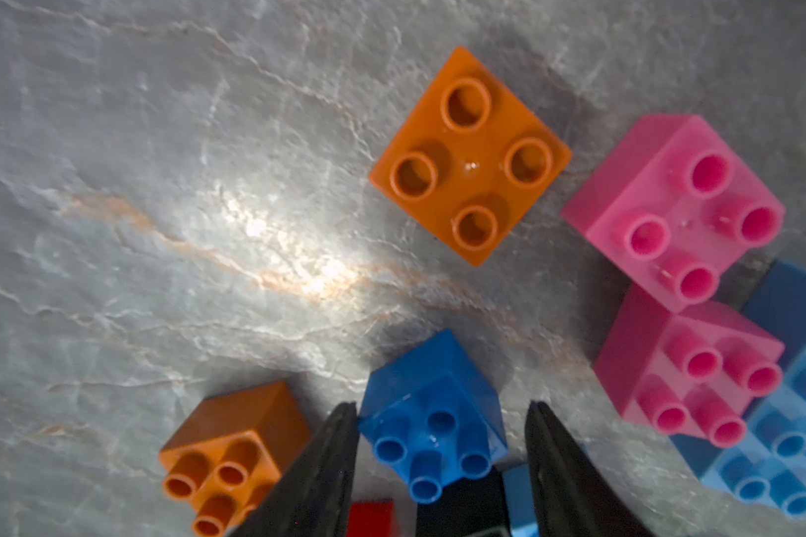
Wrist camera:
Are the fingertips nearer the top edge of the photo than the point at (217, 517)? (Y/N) Y.
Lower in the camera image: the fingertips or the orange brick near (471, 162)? In the camera image, the fingertips appear lower than the orange brick near (471, 162).
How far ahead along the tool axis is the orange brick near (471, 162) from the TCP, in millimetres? 6 millimetres forward.
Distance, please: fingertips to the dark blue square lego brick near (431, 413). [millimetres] 12 millimetres away.
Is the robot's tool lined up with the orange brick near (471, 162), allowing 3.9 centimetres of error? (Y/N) N
